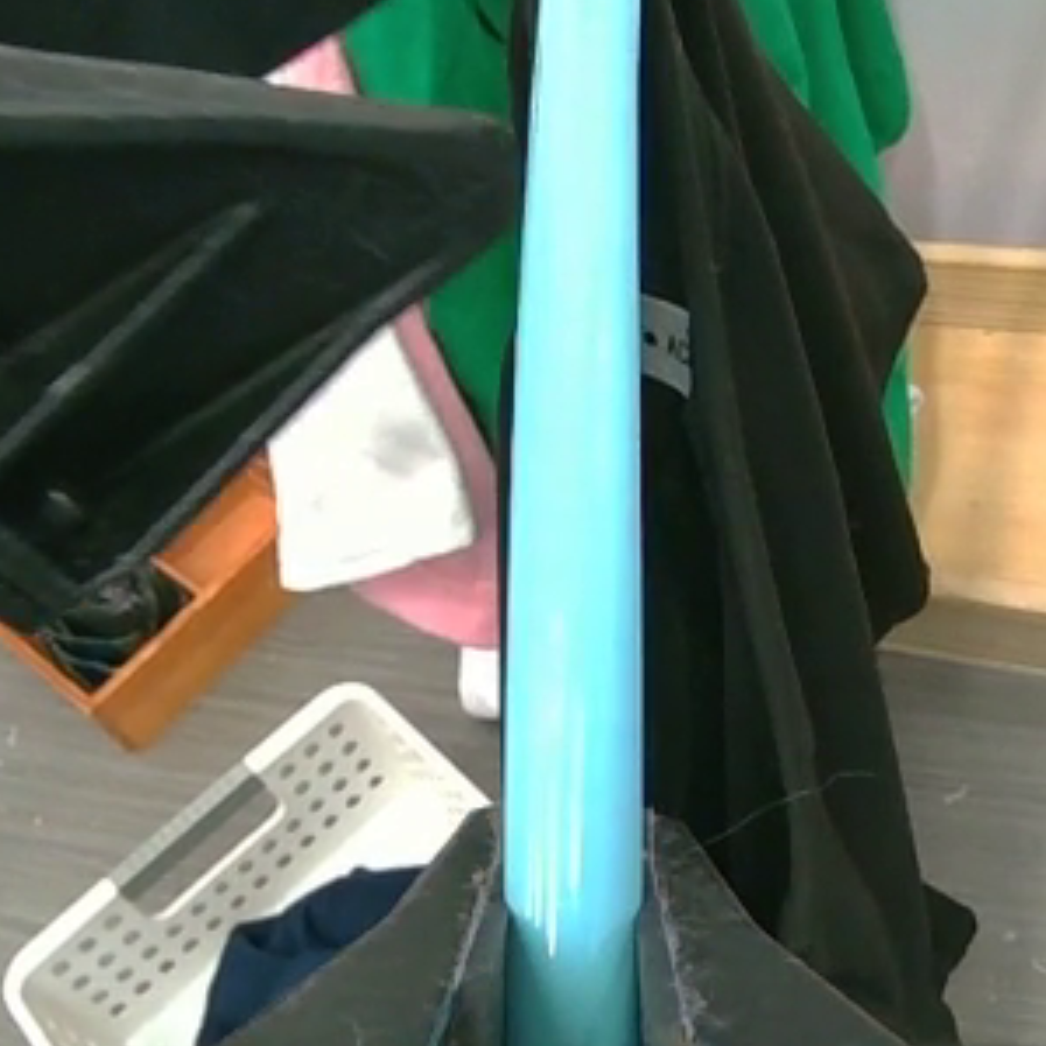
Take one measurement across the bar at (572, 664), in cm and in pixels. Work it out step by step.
Actual size ~ 1.2 cm
Edge pixels: (501, 665), (641, 664)
Size in the image = sqrt((641 - 501)**2 + (665 - 664)**2) = 140 px
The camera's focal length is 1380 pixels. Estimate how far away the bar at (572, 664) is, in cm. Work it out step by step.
Depth = focal length * actual size / size in the image = 1380 * 1.2 / 140 = 11.8 cm
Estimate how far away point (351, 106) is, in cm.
16.1
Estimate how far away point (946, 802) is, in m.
0.633
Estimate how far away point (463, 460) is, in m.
0.364
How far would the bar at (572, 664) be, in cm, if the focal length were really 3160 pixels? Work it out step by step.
Depth = focal length * actual size / size in the image = 3160 * 1.2 / 140 = 27.1 cm
